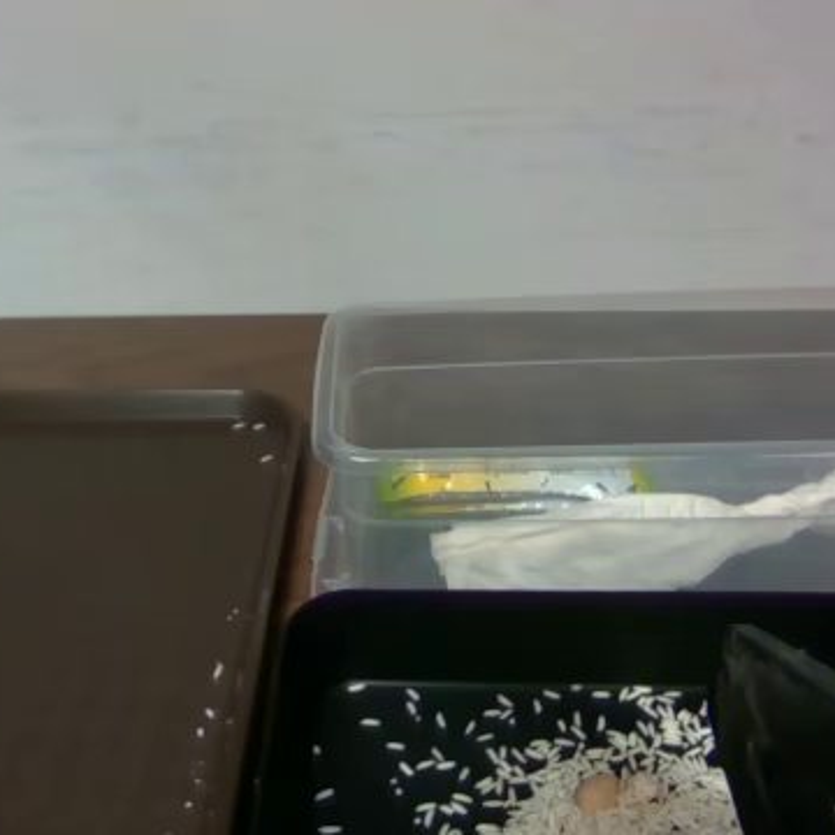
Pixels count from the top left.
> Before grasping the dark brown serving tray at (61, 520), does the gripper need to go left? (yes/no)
yes
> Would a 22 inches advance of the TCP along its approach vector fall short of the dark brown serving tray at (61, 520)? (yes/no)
no
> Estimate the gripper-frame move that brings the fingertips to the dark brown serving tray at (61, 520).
left by 5.6 inches, then down by 5.7 inches, then forward by 10.4 inches
